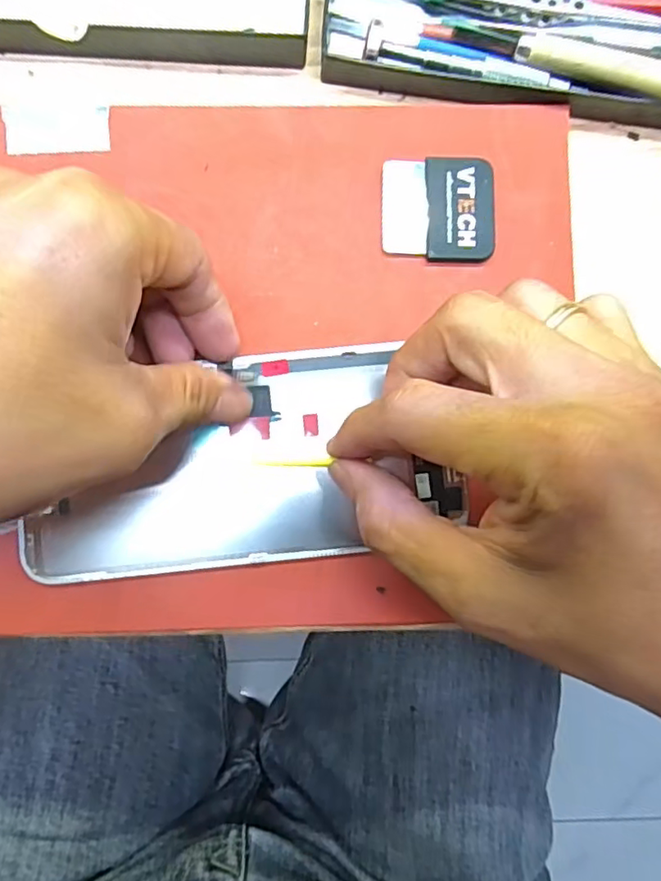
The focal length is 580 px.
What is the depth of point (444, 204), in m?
0.22
